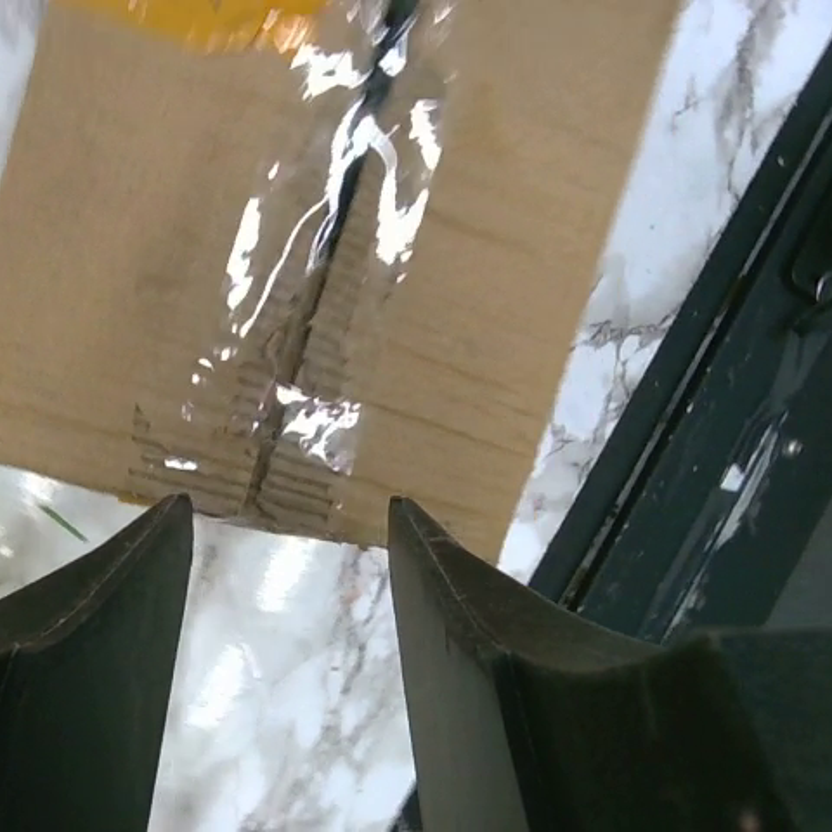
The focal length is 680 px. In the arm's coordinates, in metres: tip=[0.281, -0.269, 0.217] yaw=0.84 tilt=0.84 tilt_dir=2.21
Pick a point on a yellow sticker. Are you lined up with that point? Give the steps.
Yellow sticker: pixel (236, 26)
Spot straight below the gripper: (273, 494)
Offset right in the image ≈ -0.008 m
Offset up in the image ≈ 0.114 m
Image right, in the arm's axes = (cos(yaw), sin(yaw)) = (cos(0.84), sin(0.84)) = (0.667, 0.745)
Image up, in the arm's axes = (-sin(yaw), cos(yaw)) = (-0.745, 0.667)
Move = offset right × image right + offset up × image up = -0.008 × (0.667, 0.745) + 0.114 × (-0.745, 0.667) = (-0.090, 0.070) m
Goal = tip + move = (0.281, -0.269) + (-0.090, 0.070) = (0.191, -0.199) m
Distance to move = √((-0.090)² + 0.070²) = 0.114 m
Lined up (within 0.02 m)? 0.114 ≥ 0.02, so no
